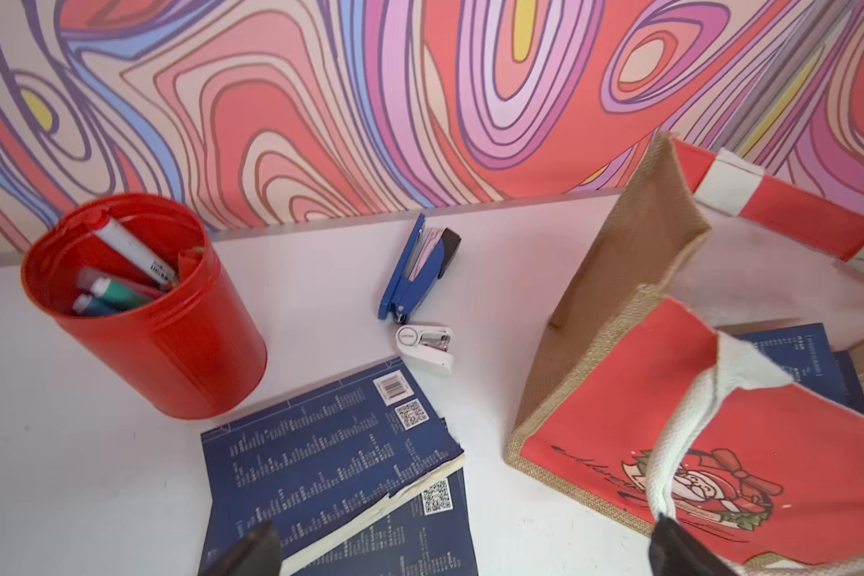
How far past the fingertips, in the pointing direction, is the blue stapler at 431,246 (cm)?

41.3 centimetres

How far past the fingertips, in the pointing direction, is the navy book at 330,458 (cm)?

17.7 centimetres

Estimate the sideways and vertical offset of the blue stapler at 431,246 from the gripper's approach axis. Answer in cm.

Left: 3.8 centimetres, down: 3.9 centimetres

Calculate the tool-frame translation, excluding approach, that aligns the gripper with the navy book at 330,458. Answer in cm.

Left: 11.1 centimetres, down: 14.7 centimetres

